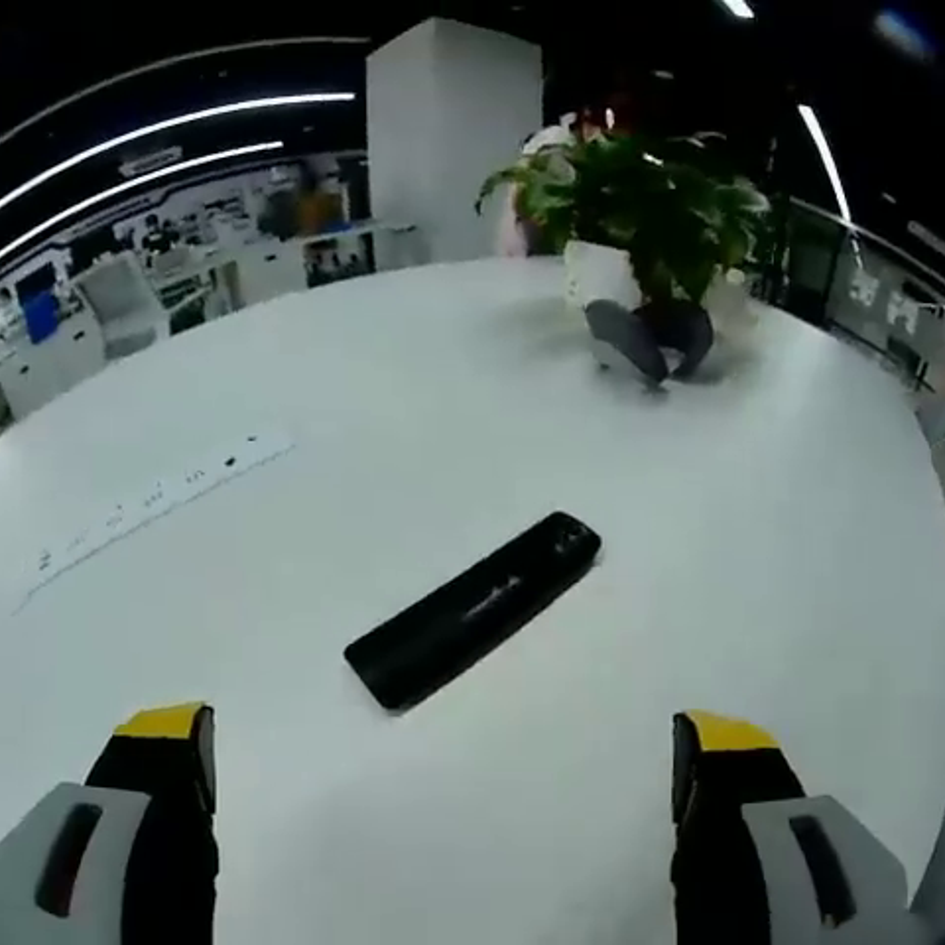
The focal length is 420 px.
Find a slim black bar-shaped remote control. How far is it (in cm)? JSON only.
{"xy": [412, 654], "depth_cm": 18.5}
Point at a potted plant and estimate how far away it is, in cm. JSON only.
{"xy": [648, 217], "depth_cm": 34.6}
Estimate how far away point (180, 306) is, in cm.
157.2
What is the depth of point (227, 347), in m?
0.537
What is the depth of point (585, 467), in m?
0.301
